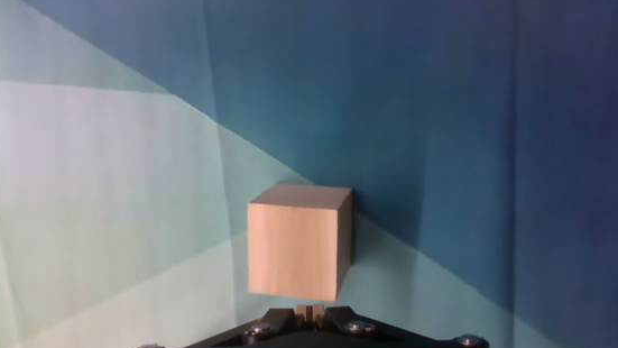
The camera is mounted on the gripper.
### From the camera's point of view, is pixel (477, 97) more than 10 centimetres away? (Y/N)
Y

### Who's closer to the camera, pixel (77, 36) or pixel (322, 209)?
pixel (322, 209)

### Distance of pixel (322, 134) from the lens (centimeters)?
approximately 35.5 centimetres

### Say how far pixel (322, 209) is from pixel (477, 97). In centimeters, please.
approximately 12.5 centimetres

